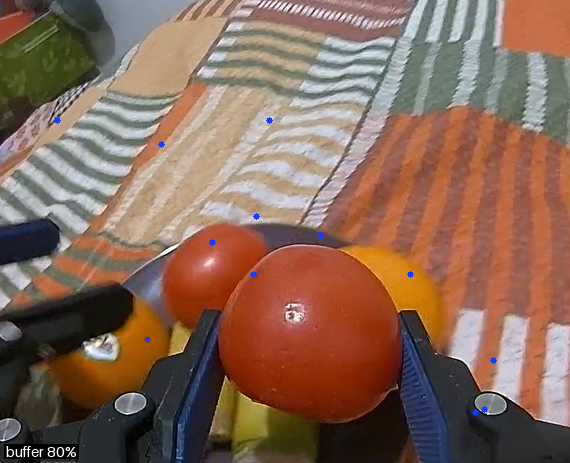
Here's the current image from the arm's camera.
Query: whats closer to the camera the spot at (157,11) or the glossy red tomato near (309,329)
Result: glossy red tomato near (309,329)
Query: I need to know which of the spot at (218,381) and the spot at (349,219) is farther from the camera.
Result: spot at (349,219)
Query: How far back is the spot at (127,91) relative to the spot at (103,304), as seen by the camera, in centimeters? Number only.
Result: 32.4
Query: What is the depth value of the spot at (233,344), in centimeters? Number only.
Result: 9.7
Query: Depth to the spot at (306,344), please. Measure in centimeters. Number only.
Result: 8.8
